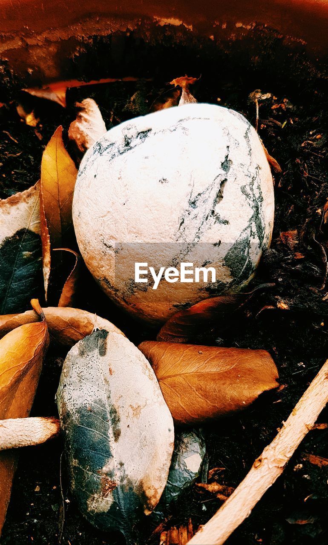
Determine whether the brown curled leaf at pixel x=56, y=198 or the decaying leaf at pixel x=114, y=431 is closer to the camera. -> The decaying leaf.
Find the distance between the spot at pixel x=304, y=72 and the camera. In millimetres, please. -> Roughly 238 millimeters.
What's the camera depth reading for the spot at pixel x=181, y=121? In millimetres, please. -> Roughly 181 millimeters.
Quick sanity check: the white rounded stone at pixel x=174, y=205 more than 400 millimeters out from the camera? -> No.
